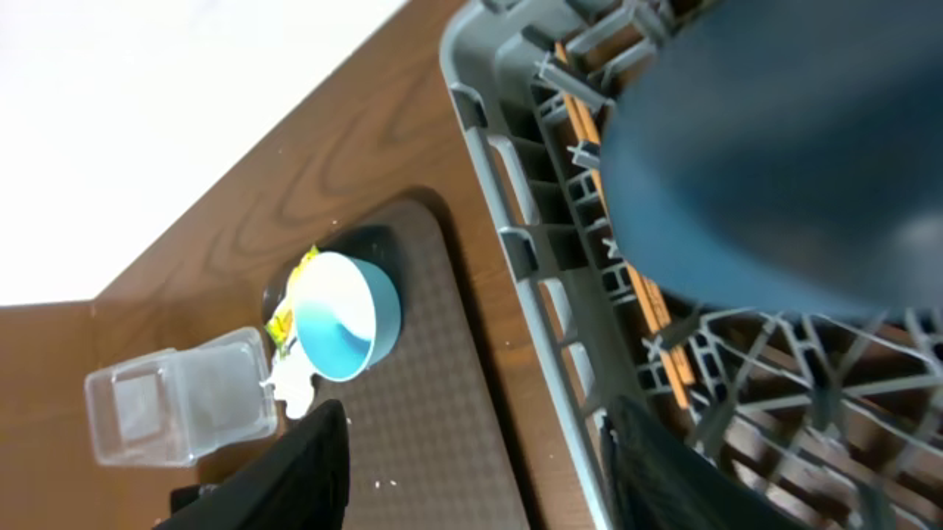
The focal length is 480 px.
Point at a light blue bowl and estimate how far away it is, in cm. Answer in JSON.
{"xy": [345, 299], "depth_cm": 48.9}
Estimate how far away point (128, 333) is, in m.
0.890
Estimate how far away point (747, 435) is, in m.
0.282
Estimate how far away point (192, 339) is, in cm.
73.1
